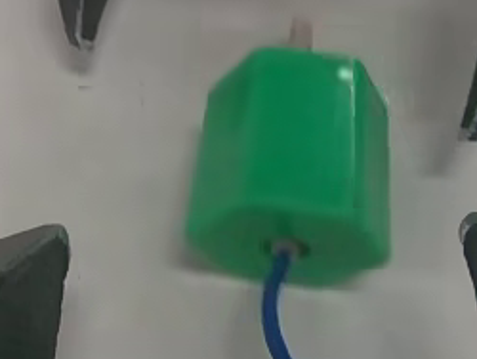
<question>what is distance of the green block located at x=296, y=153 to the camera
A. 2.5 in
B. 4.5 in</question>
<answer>B</answer>
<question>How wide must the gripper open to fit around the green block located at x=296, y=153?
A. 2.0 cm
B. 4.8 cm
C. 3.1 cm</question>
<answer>C</answer>
